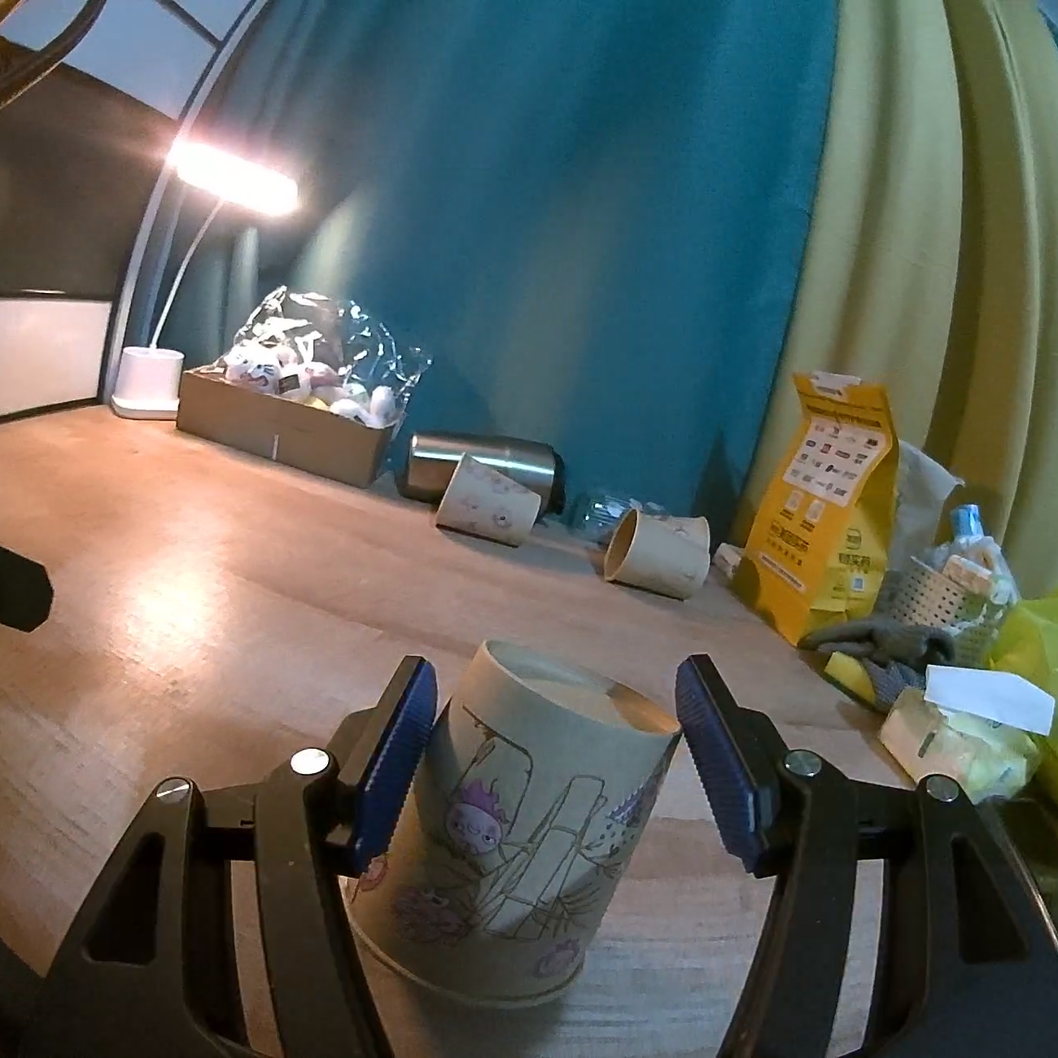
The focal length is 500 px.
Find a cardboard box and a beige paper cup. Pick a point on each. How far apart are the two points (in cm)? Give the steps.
Cardboard box: pixel (320, 442), depth ≈ 46.3 cm
Beige paper cup: pixel (664, 556), depth ≈ 44.3 cm
Gap across the image ≈ 35.4 cm
Depth gap = 46.3 − 44.3 = 2.0 cm
Distance = √(gap across the image² + depth gap²) = √(35.4² + 2.0²) = 35.5 cm
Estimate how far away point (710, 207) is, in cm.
50.0
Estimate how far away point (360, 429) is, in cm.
46.4
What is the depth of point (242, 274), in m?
0.467
